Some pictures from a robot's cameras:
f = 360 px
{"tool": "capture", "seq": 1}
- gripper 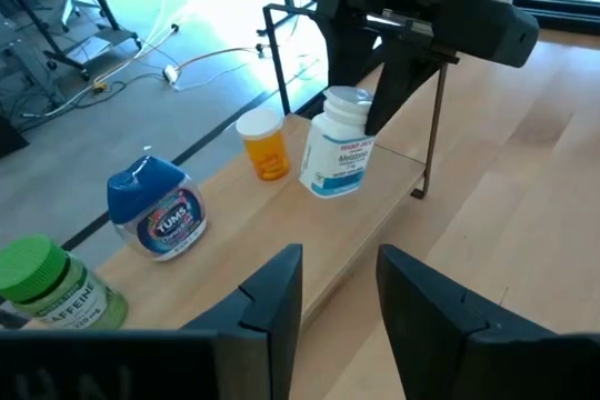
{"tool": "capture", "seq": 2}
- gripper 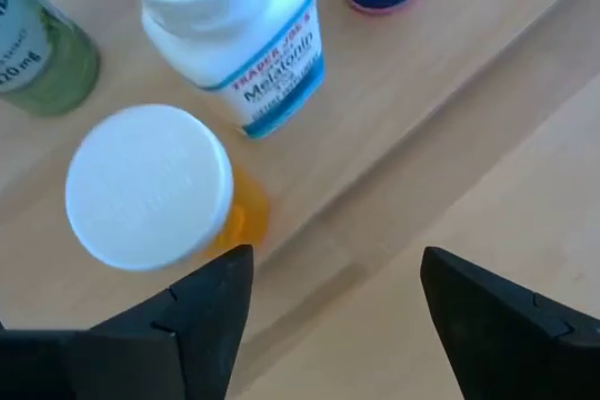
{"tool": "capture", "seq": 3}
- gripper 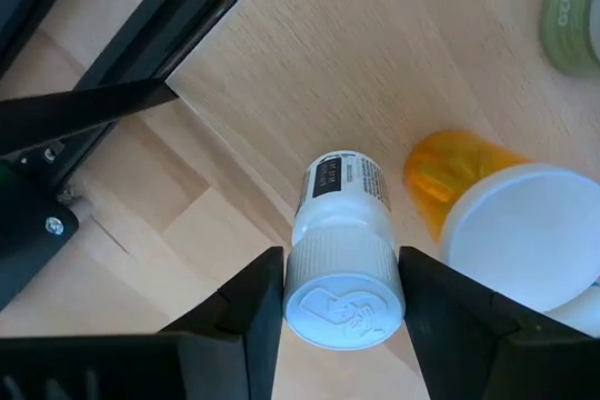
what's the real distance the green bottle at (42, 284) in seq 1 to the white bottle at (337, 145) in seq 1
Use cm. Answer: Best guess: 21.7 centimetres.
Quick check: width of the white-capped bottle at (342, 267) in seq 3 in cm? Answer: 3.1 centimetres
